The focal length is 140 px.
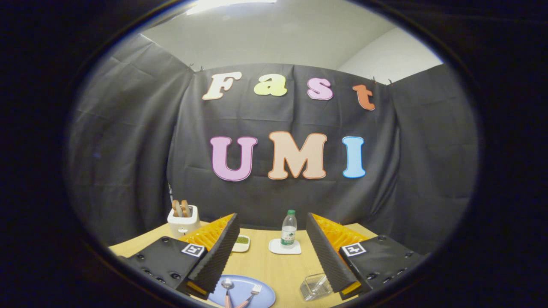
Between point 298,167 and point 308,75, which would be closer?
point 298,167

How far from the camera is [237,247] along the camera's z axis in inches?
18.54

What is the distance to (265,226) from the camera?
2.578 ft

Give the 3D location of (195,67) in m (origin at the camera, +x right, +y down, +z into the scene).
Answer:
(-1.009, -1.312, 1.127)

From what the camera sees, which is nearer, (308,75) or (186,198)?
(186,198)

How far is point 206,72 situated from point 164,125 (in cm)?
68.4

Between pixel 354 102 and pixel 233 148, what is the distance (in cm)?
95.1

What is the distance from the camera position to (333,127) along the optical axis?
84.6cm

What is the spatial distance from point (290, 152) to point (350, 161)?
0.395 m

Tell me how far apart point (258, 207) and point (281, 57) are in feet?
7.449

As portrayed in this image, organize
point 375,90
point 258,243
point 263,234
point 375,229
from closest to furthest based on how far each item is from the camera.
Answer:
point 258,243 → point 263,234 → point 375,229 → point 375,90

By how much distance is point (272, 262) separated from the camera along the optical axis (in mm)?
405

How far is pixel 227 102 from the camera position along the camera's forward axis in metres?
0.871

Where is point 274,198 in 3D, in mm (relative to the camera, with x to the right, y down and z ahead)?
(-16, 263, 803)

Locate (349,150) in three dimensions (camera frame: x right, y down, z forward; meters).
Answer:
(0.465, -0.065, 0.819)

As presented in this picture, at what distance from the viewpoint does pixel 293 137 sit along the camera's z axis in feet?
2.773

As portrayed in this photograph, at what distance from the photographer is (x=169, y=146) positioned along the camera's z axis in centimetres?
82.4

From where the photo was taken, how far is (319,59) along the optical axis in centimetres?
163.3

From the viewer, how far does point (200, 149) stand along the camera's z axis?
0.825m

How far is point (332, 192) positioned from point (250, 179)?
51.5cm

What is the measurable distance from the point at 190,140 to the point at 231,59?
174.6cm

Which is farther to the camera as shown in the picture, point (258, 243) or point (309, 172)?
point (309, 172)

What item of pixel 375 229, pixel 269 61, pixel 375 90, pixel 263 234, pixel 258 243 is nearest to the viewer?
pixel 258 243
